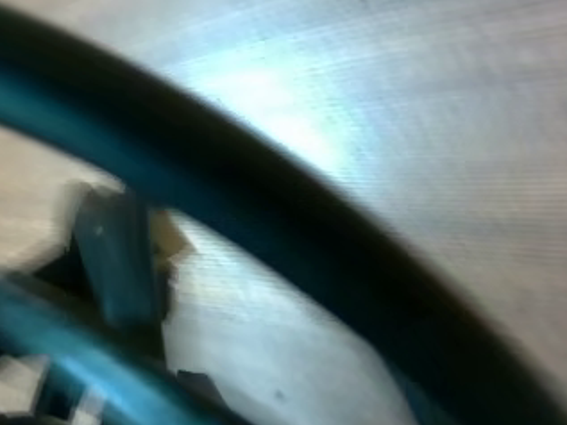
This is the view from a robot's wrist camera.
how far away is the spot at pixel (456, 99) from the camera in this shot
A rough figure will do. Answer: 0.26 metres
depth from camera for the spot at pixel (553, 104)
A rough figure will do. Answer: 0.24 metres
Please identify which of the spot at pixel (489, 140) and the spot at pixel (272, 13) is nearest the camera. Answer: The spot at pixel (489, 140)
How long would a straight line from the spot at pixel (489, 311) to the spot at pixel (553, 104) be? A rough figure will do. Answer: 0.08 metres
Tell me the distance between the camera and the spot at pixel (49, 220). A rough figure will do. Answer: 0.41 metres
